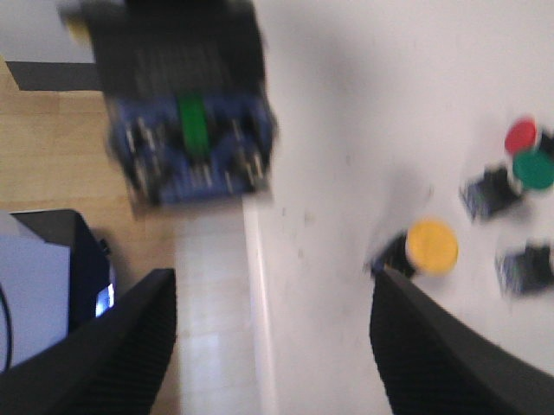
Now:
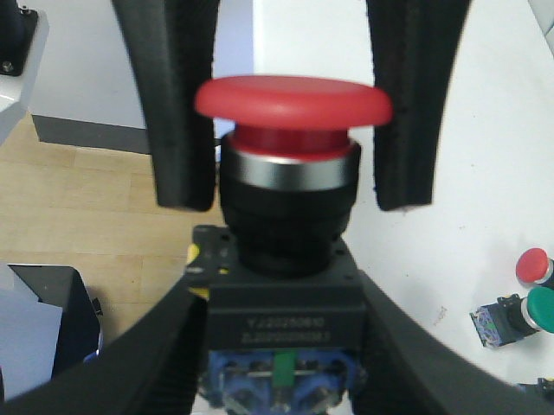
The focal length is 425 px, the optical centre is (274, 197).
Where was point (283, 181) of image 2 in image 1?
moved
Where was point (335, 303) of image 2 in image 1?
moved
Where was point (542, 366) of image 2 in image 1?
[533, 232]
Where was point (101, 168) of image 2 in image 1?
[87, 111]
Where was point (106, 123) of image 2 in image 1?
[83, 62]
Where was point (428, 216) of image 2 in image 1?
[412, 99]
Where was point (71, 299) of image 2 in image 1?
[77, 239]
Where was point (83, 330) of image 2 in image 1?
[94, 267]
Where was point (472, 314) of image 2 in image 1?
[461, 189]
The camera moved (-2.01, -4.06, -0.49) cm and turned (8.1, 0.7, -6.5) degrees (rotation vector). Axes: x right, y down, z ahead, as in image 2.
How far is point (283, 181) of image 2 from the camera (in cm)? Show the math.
In image 1: it moved, so can't triangulate
Depth by eye: about 8.3 cm
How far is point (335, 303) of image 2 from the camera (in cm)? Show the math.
In image 1: it moved, so can't triangulate
Depth by eye: about 9.2 cm
